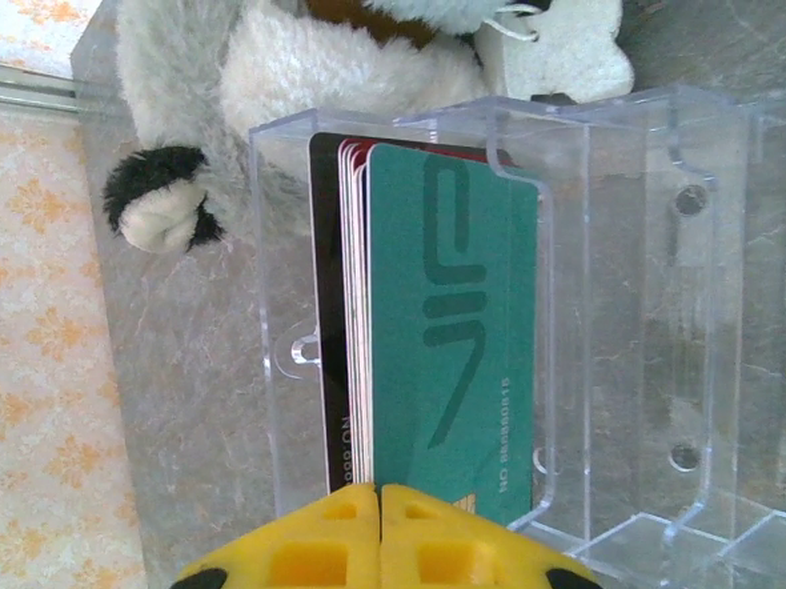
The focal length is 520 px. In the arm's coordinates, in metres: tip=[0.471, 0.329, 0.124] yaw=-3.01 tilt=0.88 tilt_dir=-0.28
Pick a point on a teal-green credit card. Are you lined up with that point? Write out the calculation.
Teal-green credit card: pixel (452, 225)
Going straight down, the gripper lands at: (473, 471)
Offset right in the image ≈ -0.005 m
Offset up in the image ≈ 0.051 m
Image right, in the arm's axes = (cos(yaw), sin(yaw)) = (cos(-3.01), sin(-3.01)) = (-0.991, -0.131)
Image up, in the arm's axes = (-sin(yaw), cos(yaw)) = (0.131, -0.991)
Move = offset right × image right + offset up × image up = -0.005 × (-0.991, -0.131) + 0.051 × (0.131, -0.991) = (0.012, -0.050) m
New position = tip + move = (0.471, 0.329) + (0.012, -0.050) = (0.483, 0.279) m
Distance to move = √(0.012² + (-0.050)²) = 0.051 m
Lined up (within 0.02 m)? 0.051 ≥ 0.02, so no
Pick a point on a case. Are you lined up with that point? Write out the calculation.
Case: pixel (670, 452)
Going straight down, the gripper lands at: (473, 471)
Offset right in the image ≈ 0.012 m
Offset up in the image ≈ -0.013 m (measured parallel to the ground, though from here the point appears above the landing spot)
Image right, in the arm's axes = (cos(yaw), sin(yaw)) = (cos(-3.01), sin(-3.01)) = (-0.991, -0.131)
Image up, in the arm's axes = (-sin(yaw), cos(yaw)) = (0.131, -0.991)
Move = offset right × image right + offset up × image up = 0.012 × (-0.991, -0.131) + (-0.013) × (0.131, -0.991) = (-0.014, 0.011) m
New position = tip + move = (0.471, 0.329) + (-0.014, 0.011) = (0.457, 0.340) m
Distance to move = √((-0.014)² + 0.011²) = 0.018 m
Lined up (within 0.02 m)? 0.018 < 0.02, so yes
